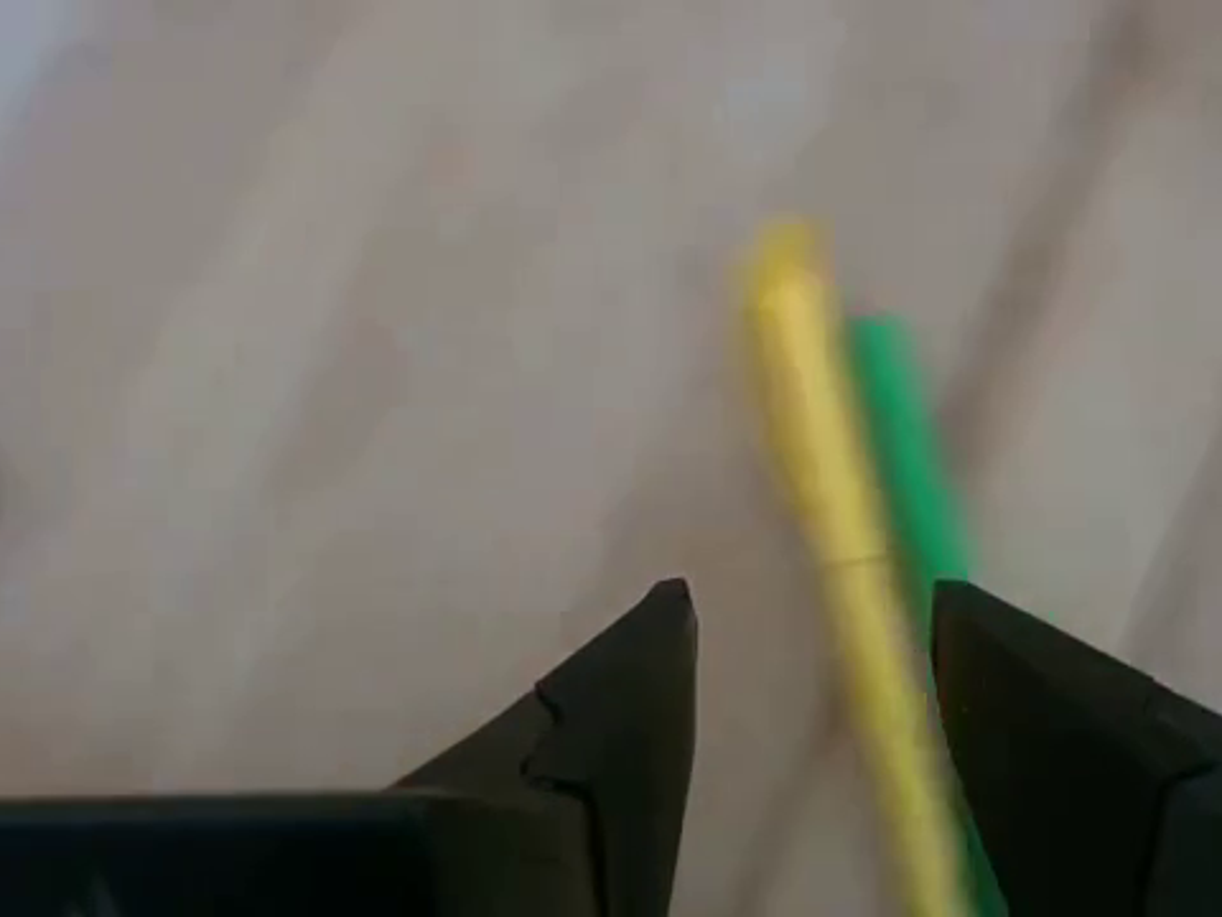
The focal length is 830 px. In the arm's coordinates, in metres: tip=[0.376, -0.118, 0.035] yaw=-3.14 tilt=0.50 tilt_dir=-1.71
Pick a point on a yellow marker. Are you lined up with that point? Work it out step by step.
Yellow marker: pixel (831, 510)
Spot straight below the gripper: (772, 606)
Error right in the picture ≈ 0.009 m
Error up in the picture ≈ 0.016 m
Picture right, in the arm's axes = (cos(yaw), sin(yaw)) = (cos(-3.14), sin(-3.14)) = (-1.000, -0.002)
Picture up, in the arm's axes = (-sin(yaw), cos(yaw)) = (0.002, -1.000)
Move = error right * picture right + error up * picture up = 0.009 * (-1.000, -0.002) + 0.016 * (0.002, -1.000) = (-0.009, -0.016) m
Target = tip + move = (0.376, -0.118) + (-0.009, -0.016) = (0.367, -0.134) m
Distance to move = sqrt((-0.009)^2 + (-0.016)^2) = 0.018 m
Lined up (within 0.02 m)? 0.018 < 0.02, so yes
